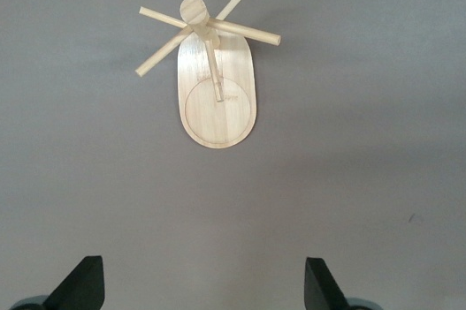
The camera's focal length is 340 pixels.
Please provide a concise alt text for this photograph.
A pale wooden stand with several protruding pegs rests on a plain grey surface, with two dark gripper fingers at the lower edge.
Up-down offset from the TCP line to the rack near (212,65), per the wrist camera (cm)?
Up by 14.5 cm
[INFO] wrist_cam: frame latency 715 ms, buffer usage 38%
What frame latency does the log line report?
The log line reports a frame latency of 715 ms.
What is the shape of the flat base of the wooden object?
An elongated oval with rounded ends
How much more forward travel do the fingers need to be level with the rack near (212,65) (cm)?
29.4 cm
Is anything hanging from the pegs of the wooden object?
No, nothing is.
